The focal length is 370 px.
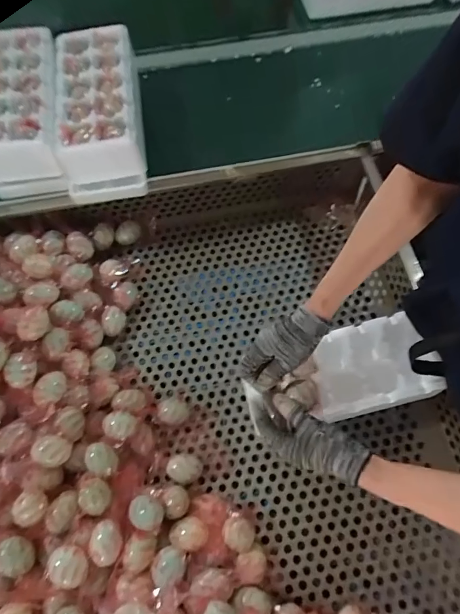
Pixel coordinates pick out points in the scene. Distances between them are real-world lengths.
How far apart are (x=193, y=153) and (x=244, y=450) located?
2.988ft

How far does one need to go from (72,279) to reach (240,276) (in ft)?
1.077

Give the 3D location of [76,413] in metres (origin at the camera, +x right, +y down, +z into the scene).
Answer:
(-0.245, 0.171, 0.586)

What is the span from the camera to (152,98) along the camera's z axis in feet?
3.020

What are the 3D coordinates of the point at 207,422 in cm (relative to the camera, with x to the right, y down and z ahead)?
(-4.1, 21.0, 66.6)

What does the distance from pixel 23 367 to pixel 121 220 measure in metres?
0.353

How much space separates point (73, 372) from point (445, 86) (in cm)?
61.6

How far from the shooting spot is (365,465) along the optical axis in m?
0.400

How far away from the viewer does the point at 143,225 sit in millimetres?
793

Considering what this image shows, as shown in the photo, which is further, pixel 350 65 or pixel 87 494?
pixel 350 65

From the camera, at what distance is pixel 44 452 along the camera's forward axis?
0.535 meters

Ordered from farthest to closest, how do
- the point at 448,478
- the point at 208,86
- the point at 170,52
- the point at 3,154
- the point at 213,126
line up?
the point at 213,126 → the point at 208,86 → the point at 170,52 → the point at 3,154 → the point at 448,478

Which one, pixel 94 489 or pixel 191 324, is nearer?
pixel 94 489

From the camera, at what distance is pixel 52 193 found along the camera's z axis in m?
0.657

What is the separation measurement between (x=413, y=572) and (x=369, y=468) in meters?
0.342

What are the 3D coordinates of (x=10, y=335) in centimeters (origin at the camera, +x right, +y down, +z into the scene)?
(-35.7, 4.6, 59.6)

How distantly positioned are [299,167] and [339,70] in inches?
12.98

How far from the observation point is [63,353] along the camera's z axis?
2.020ft

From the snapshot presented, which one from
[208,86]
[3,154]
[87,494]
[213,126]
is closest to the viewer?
[87,494]

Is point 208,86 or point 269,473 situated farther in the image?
point 208,86

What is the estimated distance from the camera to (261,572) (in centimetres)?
54.7

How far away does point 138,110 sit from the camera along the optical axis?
64.9 cm

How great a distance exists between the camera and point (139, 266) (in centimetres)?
77.8
